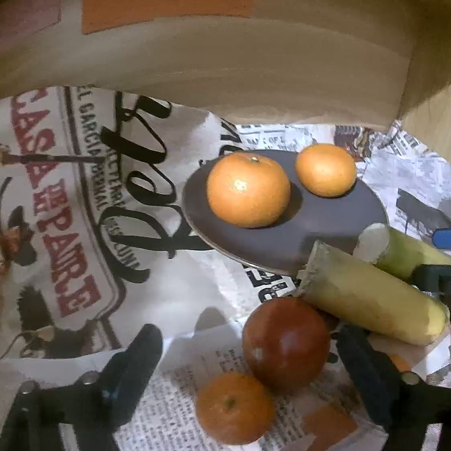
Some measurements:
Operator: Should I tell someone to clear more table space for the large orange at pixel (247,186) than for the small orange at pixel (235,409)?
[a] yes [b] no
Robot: a
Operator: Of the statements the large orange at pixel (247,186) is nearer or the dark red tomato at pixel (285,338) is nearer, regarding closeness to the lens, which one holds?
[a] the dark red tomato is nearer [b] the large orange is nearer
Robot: a
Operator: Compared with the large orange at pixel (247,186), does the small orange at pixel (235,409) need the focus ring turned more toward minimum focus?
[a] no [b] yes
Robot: b
